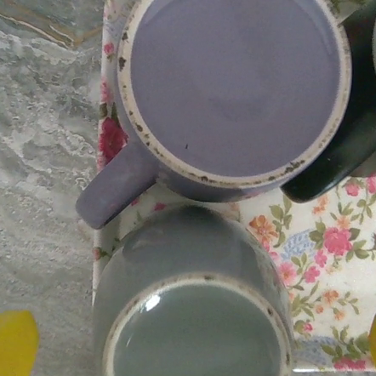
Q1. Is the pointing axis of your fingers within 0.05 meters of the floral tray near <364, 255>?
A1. No

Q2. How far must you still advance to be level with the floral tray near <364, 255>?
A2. 0.099 meters

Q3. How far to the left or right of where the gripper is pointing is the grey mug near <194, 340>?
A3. 0.002 meters left

